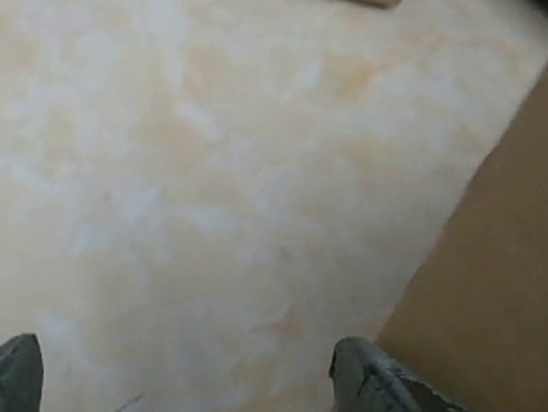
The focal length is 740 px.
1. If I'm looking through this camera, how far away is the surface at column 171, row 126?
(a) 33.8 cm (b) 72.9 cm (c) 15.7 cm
(a)
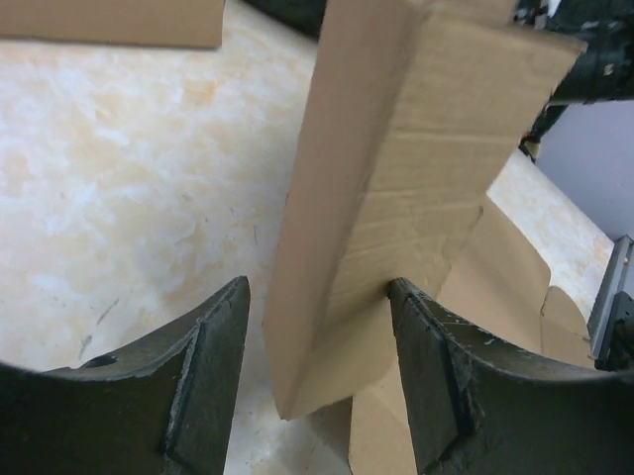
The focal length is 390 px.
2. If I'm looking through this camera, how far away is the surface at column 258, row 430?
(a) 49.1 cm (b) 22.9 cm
(b)
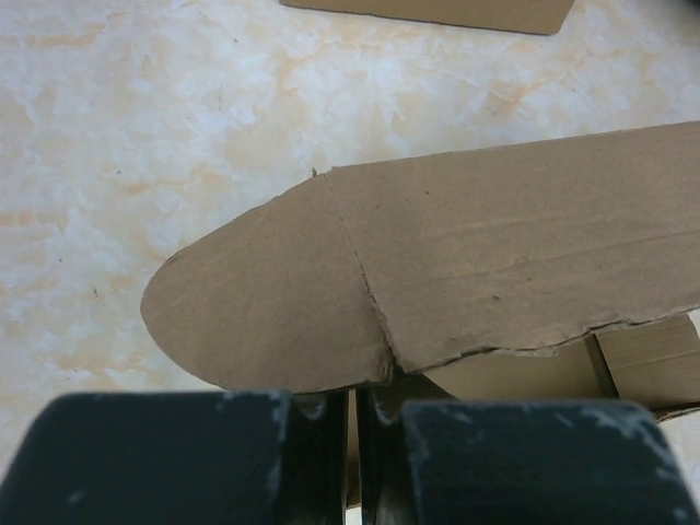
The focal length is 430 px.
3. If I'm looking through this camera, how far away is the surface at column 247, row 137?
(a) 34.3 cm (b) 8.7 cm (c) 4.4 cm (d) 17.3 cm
(a)
